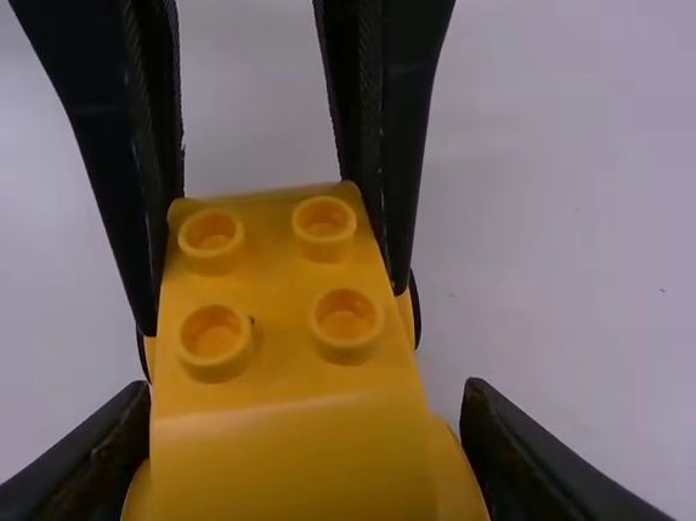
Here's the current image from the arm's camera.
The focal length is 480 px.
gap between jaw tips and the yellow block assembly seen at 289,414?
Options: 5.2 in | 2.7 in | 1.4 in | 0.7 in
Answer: 1.4 in
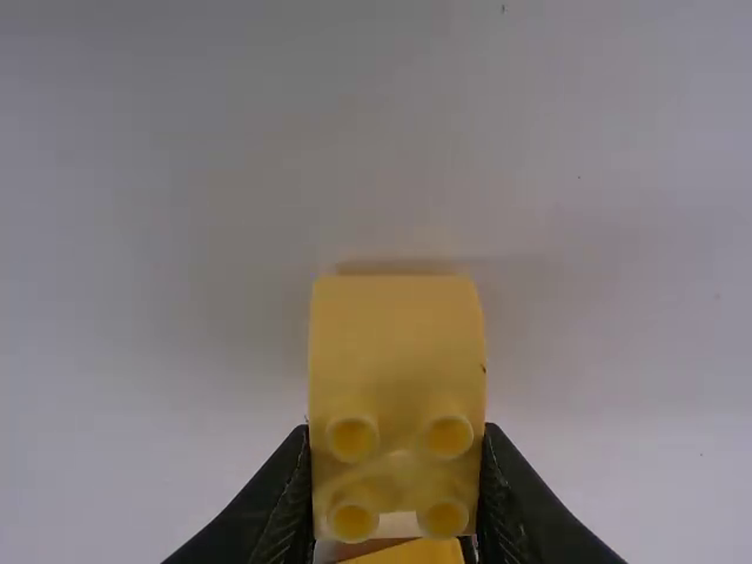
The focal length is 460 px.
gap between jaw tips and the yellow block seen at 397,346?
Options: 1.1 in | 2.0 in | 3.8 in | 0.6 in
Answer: 1.1 in
